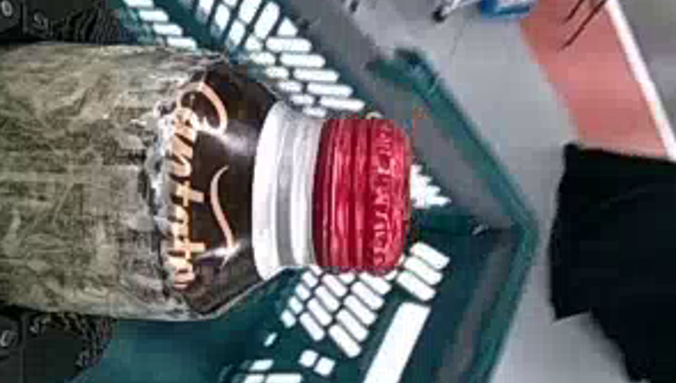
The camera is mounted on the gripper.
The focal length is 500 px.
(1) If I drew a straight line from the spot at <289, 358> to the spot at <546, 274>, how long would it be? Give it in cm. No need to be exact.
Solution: 201 centimetres.
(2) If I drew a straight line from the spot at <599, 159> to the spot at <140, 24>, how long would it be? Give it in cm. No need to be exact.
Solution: 231 centimetres.
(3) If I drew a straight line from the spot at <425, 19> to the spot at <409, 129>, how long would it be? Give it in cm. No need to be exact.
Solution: 173 centimetres.
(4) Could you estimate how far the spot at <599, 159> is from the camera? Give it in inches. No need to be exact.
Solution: 89 inches.
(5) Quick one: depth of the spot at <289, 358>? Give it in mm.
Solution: 435 millimetres.
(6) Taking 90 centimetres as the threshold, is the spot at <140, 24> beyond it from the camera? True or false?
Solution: False.
